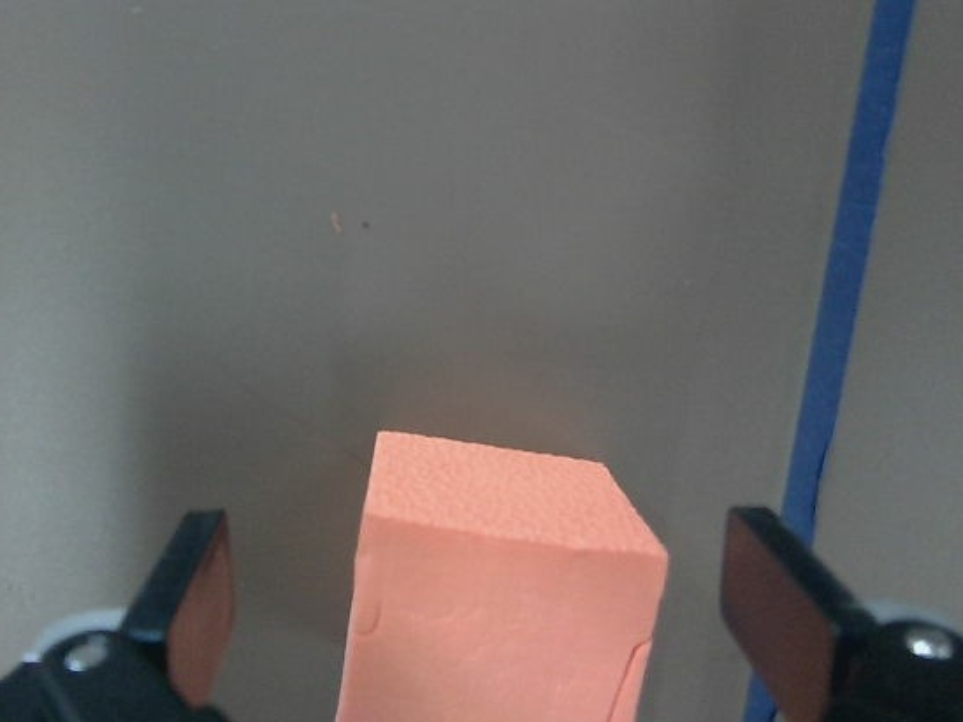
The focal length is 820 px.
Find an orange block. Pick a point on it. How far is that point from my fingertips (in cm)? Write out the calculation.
Where the fingertips would meet: pixel (473, 534), depth ≈ 15.9 cm
Orange block: pixel (512, 570), depth ≈ 15.5 cm
Ahead = object depth − fingertip depth = 15.5 − 15.9 = -0.4 cm
Right of the fingertips ≈ 0.7 cm
Down from the fingertips ≈ 0.6 cm
Straight-line distance = √(ahead² + right² + down²) = √((-0.4)² + 0.7² + 0.6²) = 1.0 cm
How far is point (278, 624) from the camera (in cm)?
22.1
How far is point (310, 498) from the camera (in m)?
0.22
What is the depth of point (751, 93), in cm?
20.1
